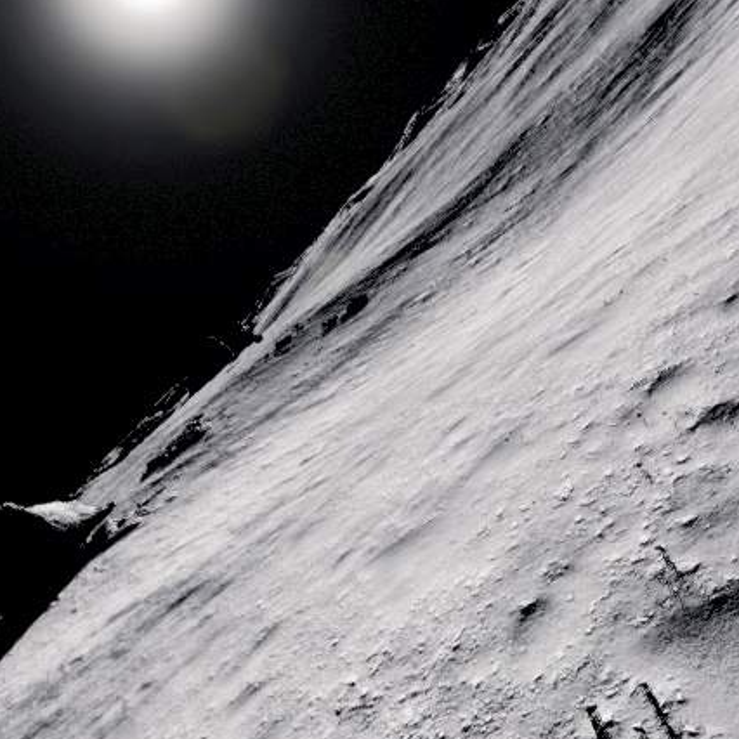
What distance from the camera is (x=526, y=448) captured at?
6.57 metres

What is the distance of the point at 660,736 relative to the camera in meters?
2.93

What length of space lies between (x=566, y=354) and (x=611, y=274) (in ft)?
9.36

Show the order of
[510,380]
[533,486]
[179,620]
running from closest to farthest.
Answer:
[533,486]
[510,380]
[179,620]

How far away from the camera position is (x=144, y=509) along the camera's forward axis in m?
28.5

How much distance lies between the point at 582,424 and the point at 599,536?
73.4 inches

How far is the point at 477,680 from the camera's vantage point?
4.07m

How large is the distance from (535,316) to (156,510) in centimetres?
2174

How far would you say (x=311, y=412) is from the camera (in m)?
25.3

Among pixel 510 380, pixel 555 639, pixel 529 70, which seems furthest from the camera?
pixel 529 70

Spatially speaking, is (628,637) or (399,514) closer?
(628,637)

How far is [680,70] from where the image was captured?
86.7 feet

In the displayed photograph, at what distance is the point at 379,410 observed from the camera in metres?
16.2

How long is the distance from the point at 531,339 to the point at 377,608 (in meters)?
6.30

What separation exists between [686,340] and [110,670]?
12.6 metres

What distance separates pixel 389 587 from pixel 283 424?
20.9m

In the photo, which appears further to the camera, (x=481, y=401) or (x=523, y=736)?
(x=481, y=401)

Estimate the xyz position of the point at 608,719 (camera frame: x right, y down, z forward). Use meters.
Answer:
(1.35, 1.97, 3.20)

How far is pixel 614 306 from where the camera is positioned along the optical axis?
337 inches

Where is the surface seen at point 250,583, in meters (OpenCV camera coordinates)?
(-2.13, 3.84, 10.20)

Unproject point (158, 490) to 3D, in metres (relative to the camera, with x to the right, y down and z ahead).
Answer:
(-11.28, 6.40, 30.26)

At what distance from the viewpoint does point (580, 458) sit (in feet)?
18.0

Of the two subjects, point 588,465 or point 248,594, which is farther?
point 248,594
